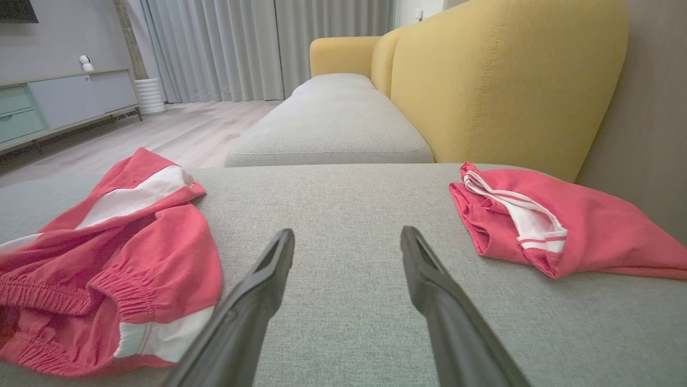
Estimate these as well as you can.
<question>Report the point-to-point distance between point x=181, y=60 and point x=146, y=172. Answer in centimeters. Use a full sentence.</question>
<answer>The vector from point x=181, y=60 to point x=146, y=172 has a length of 415.4 cm.</answer>
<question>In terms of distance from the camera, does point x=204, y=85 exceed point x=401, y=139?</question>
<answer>Yep</answer>
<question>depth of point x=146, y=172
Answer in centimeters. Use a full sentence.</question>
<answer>The z-distance from the camera to point x=146, y=172 is 30.9 cm.</answer>
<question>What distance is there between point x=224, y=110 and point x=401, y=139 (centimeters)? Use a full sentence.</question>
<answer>The Euclidean distance from point x=224, y=110 to point x=401, y=139 measures 304.5 cm.</answer>
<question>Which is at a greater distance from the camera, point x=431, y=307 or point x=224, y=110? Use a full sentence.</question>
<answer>Of point x=431, y=307 and point x=224, y=110, the one sitting further away is point x=224, y=110.</answer>
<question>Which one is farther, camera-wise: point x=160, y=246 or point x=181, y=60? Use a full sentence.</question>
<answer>Of point x=160, y=246 and point x=181, y=60, the one farther from the camera is point x=181, y=60.</answer>
